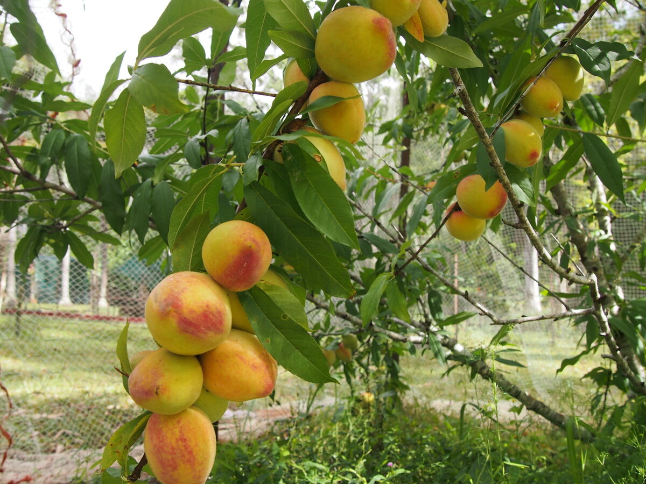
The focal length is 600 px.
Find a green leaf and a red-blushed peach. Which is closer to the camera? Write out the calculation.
Green leaf: at (298, 242), depth ~ 46.1 cm
Red-blushed peach: at (188, 313), depth ~ 39.0 cm
Compare the depths: 39.0 < 46.1
Closer to the camera: red-blushed peach
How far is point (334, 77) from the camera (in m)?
0.47
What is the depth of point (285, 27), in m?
0.46
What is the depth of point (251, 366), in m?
0.42
